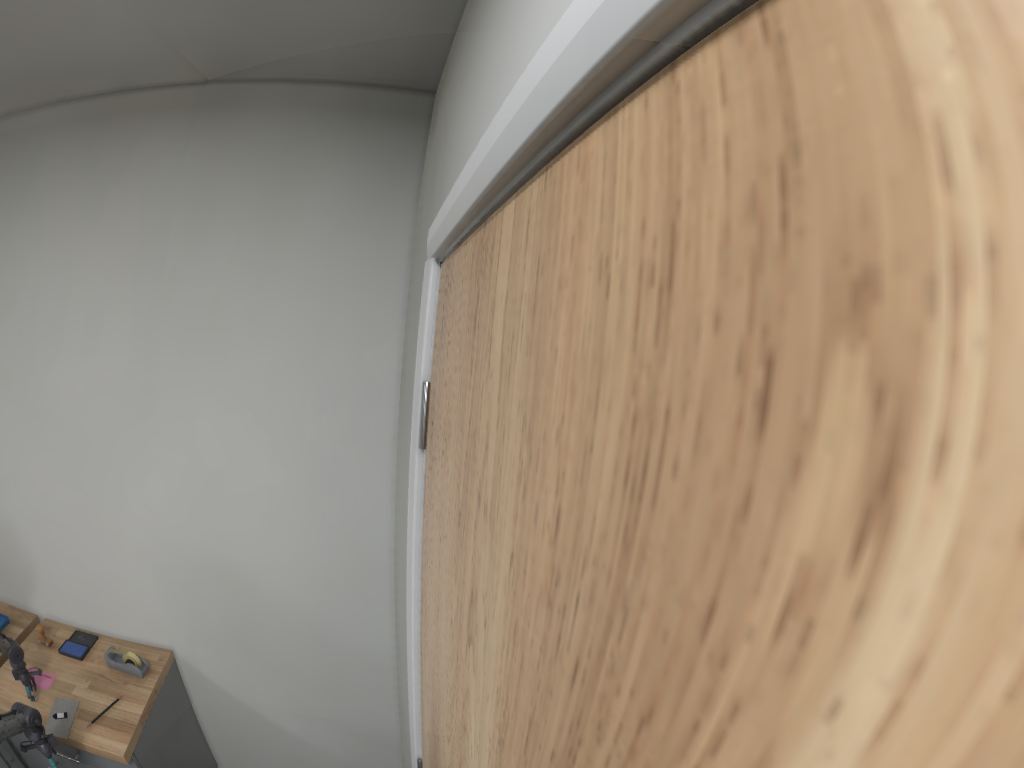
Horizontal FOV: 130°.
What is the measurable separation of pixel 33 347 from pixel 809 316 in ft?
5.47

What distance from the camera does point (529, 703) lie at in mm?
186

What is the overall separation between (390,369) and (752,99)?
113.7cm

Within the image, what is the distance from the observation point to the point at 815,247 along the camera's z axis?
2.74 inches

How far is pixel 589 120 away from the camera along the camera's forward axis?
0.17m

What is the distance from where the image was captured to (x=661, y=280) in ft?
0.39

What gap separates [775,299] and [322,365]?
1.16 metres

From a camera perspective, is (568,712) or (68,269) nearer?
(568,712)

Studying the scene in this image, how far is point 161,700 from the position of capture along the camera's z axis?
83.7 centimetres

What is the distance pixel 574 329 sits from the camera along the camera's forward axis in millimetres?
174

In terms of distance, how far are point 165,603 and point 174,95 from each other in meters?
1.54

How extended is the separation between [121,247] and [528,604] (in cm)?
137.3

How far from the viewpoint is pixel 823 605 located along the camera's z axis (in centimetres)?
6.1

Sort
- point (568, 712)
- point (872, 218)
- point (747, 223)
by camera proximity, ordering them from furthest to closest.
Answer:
1. point (568, 712)
2. point (747, 223)
3. point (872, 218)

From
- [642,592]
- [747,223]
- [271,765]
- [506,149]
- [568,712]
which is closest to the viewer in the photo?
[747,223]

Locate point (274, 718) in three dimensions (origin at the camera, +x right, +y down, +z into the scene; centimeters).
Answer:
(-85.0, 119.7, 113.6)

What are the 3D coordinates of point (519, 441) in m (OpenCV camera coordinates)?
(0.004, 0.029, 0.228)

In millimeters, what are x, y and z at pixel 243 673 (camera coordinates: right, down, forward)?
(-897, 967, 1094)

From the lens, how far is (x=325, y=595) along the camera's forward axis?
1160 millimetres

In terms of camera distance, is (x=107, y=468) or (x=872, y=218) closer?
(x=872, y=218)

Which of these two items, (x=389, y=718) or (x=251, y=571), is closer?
(x=251, y=571)

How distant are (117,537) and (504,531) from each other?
1.44m

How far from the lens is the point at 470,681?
302 mm
